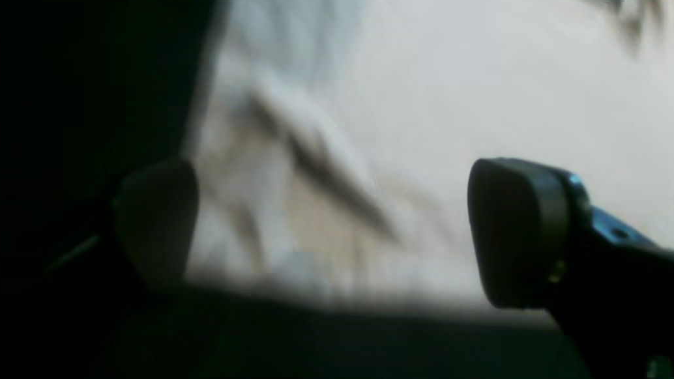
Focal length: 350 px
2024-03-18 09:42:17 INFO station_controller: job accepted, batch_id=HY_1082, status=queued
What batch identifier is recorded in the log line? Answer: The recorded batch identifier is HY_1082.
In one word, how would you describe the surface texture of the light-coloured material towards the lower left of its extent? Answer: Wrinkled
quick check: the spot at column 450, row 140 or the spot at column 452, row 305 closer to cam? Answer: spot at column 452, row 305
The spot at column 497, row 15 closer than 9 inches to the lens? Answer: no
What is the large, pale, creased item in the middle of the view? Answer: It appears to be a piece of cloth.
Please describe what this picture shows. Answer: The picture is a blurry view of a pale, wrinkled piece of fabric against a very dark background, with two dark gripper fingers at the left and right.
